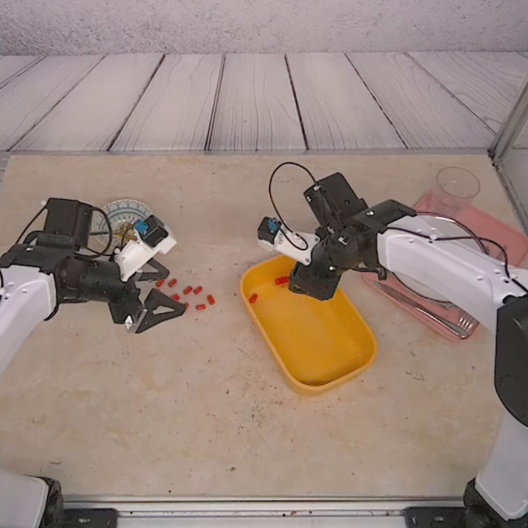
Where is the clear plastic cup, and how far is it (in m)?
(458, 188), 1.103 m
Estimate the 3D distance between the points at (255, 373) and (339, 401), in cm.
14.1
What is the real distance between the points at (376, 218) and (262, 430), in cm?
40.0
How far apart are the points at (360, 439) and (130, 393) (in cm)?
37.2
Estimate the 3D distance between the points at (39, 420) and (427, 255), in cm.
64.6
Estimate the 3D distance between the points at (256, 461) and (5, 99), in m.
0.867
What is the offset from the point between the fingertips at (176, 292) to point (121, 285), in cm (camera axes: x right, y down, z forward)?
-7.0, -2.4, -7.6
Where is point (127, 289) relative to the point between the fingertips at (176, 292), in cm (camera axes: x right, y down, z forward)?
-6.0, -2.0, -8.7
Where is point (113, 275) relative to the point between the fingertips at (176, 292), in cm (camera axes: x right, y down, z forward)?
-8.1, -3.7, -7.8
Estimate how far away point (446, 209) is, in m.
1.091
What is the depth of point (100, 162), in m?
1.232
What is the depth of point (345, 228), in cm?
68.0
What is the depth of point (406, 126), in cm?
123.2
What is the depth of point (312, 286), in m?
0.812
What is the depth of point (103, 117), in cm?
120.3
